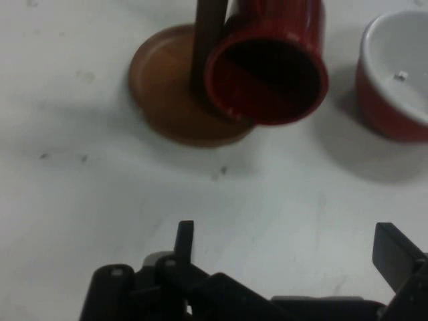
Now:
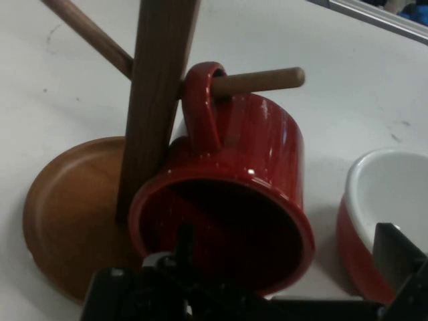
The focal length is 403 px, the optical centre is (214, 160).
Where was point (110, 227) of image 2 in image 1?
[188, 90]
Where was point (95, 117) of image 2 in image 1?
[160, 12]
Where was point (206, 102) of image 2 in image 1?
out of view
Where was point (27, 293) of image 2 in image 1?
[142, 135]
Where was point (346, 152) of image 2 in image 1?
[369, 21]
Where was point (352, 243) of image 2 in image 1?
[364, 86]
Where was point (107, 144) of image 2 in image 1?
[175, 32]
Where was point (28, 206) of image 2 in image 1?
[131, 79]
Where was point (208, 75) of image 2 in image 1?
out of view
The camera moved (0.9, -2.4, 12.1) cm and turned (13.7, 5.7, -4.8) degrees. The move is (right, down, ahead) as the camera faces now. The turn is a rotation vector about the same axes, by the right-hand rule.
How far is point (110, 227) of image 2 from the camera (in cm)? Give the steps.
Match in image 1: (188, 90)
Lens distortion: small
With the camera's turn undone = (188, 90) rotated by (-13.7, -5.7, 4.8) degrees = (150, 183)
Shift in y = 183 - 227 = -44 px
Pixels from centre = 183 - 160 = 23 px
Depth = (focal length * move down - pixels from centre * move ahead) / shift = (403 * (-2.4) - 23 * 12.1) / (-44) = (-967.2 - 278.3) / (-44) = -1245.5 / (-44) = 28.3 cm
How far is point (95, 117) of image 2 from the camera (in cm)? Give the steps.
Match in image 1: (160, 12)
Lens distortion: small
With the camera's turn undone = (160, 12) rotated by (-13.7, -5.7, 4.8) degrees = (131, 107)
Shift in x = 131 - 95 = 36 px
Pixels from centre = 131 - 214 = -83 px
Depth = (focal length * move right - pixels from centre * move ahead) / shift = (403 * 0.9 - (-83) * 12.1) / 36 = (362.7 - (-1004.3)) / 36 = 1367 / 36 = 38.0 cm
